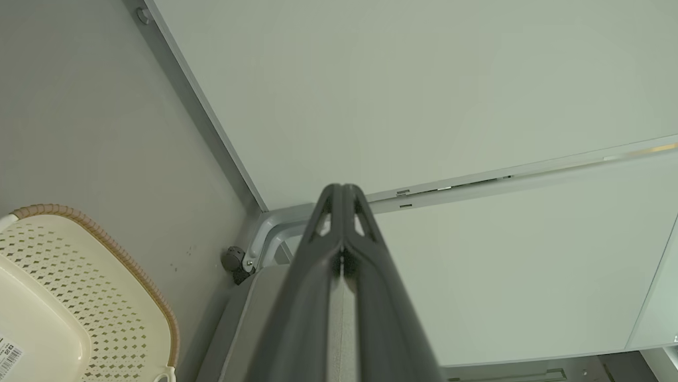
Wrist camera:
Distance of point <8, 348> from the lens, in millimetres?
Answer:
380 mm from the camera.
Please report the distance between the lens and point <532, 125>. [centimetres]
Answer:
The depth is 75.6 cm.
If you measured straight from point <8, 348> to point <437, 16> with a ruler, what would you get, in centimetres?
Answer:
The distance is about 84.9 cm.
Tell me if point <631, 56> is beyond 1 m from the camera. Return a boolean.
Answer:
False
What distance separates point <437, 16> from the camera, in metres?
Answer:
I'd say 0.624 m.
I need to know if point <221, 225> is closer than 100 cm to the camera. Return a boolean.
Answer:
True
